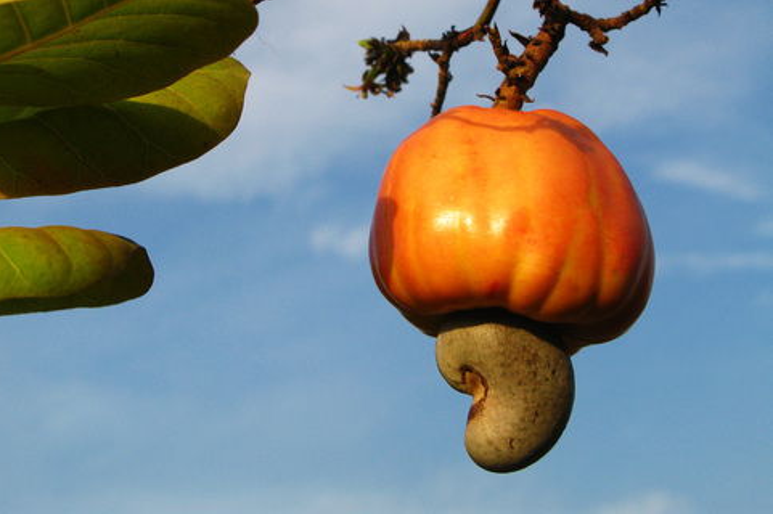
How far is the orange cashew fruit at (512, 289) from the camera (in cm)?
39.5
